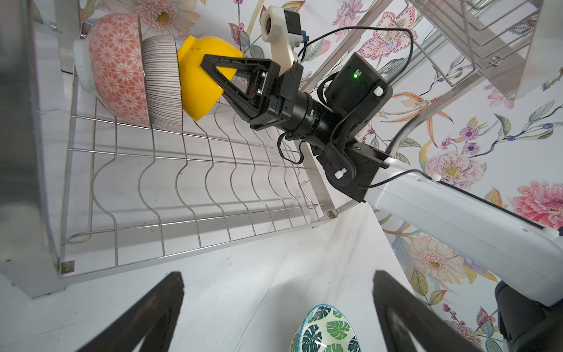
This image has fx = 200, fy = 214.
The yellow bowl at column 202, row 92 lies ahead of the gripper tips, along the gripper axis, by 180mm.
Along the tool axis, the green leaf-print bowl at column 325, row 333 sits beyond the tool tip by 97mm.
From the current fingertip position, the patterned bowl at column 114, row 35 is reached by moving 154mm left, 111mm up and 156mm forward.
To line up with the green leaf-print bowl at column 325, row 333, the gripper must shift right.
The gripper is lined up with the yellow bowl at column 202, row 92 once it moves 88mm left and 62mm up.
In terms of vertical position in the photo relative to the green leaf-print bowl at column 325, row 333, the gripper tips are further up.
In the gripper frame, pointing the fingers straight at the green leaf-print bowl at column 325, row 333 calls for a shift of 69mm right and 243mm down.
